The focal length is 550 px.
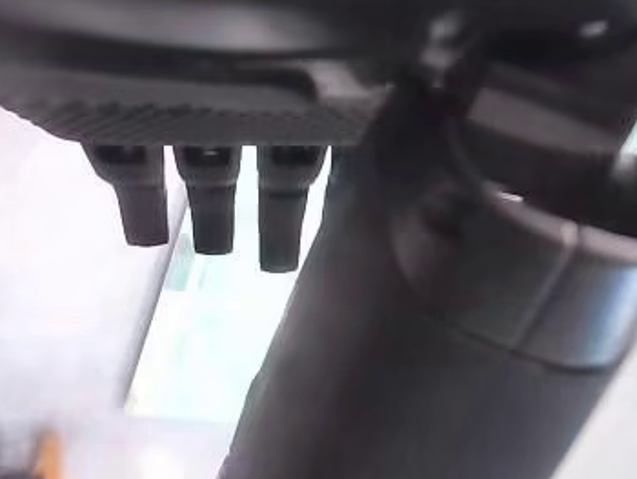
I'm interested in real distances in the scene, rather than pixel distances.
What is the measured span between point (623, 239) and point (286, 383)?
4.5 centimetres

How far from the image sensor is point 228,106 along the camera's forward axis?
6.7cm

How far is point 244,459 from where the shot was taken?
0.087 m

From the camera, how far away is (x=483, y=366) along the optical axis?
0.063m

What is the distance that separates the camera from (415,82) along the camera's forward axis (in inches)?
2.34

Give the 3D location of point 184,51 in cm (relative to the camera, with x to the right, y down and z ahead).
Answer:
(-1.4, -1.9, 5.7)

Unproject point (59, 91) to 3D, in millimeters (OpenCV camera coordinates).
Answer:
(-29, -16, 61)

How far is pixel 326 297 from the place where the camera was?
0.235ft

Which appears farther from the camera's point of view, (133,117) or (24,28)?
(133,117)

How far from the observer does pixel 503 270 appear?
5.9 centimetres

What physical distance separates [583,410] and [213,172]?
105mm

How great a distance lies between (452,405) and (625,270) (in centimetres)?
2.3

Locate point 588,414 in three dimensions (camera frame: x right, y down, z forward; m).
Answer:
(0.033, 0.022, 0.069)

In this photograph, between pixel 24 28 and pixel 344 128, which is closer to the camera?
pixel 24 28

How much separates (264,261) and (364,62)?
10.0 centimetres

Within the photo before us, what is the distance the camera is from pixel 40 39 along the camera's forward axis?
52 mm

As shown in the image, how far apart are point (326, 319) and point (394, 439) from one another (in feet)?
0.057

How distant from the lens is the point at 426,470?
0.070 metres

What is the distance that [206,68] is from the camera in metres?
0.059
